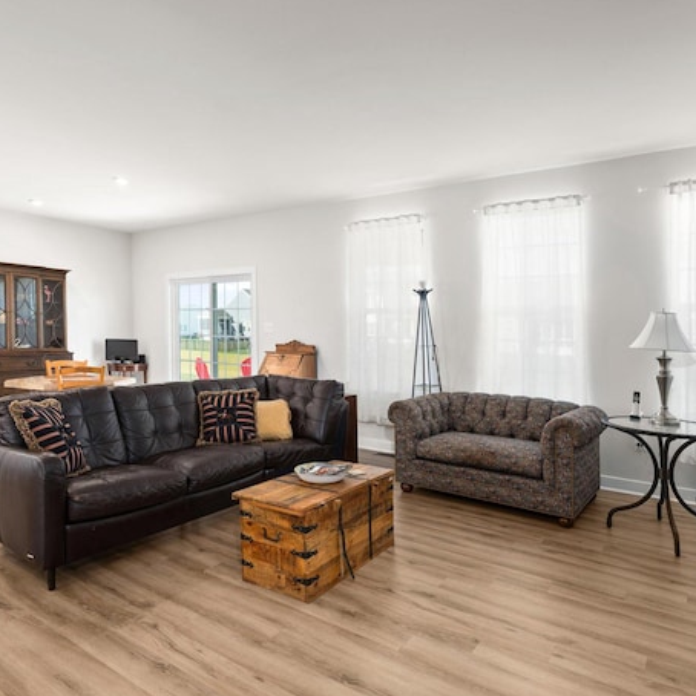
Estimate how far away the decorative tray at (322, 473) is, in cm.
287.7
